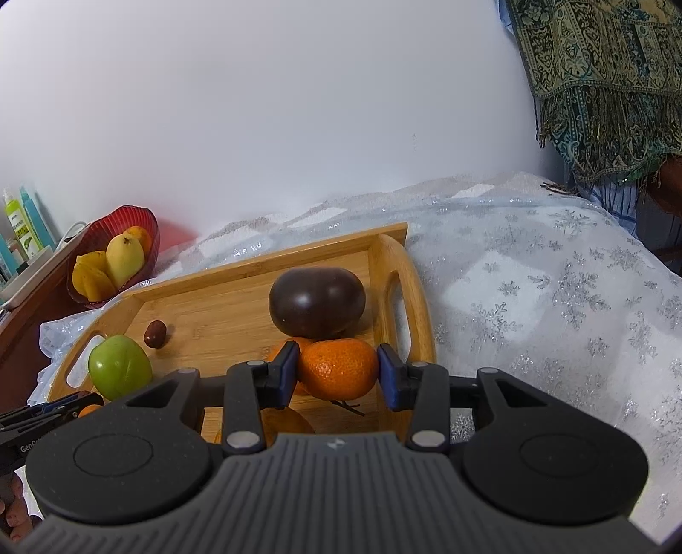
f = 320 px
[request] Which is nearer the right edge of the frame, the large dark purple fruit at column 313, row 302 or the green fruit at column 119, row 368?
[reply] the large dark purple fruit
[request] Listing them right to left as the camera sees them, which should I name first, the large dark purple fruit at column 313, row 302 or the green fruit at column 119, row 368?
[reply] the large dark purple fruit
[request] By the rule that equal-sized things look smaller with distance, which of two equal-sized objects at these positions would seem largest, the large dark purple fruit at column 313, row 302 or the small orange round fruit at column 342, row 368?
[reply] the small orange round fruit
